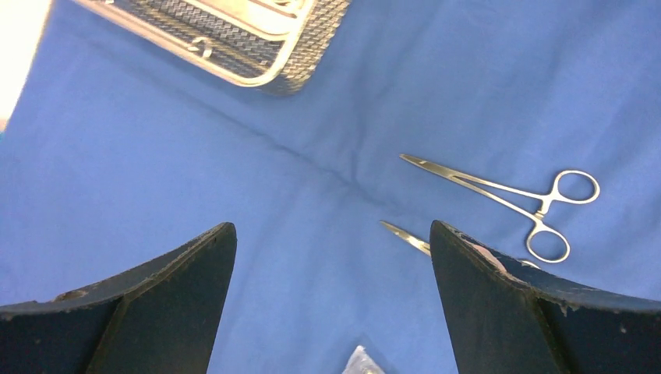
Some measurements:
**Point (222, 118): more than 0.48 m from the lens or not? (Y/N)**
N

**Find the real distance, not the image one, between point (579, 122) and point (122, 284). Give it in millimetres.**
Somewhere around 287 mm.

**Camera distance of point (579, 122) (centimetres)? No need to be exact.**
Point (579, 122) sits about 24 cm away.

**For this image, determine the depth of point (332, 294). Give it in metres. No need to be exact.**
Looks like 0.30 m.

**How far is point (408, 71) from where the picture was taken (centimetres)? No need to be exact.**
About 27 cm from the camera.

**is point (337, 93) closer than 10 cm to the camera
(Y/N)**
N

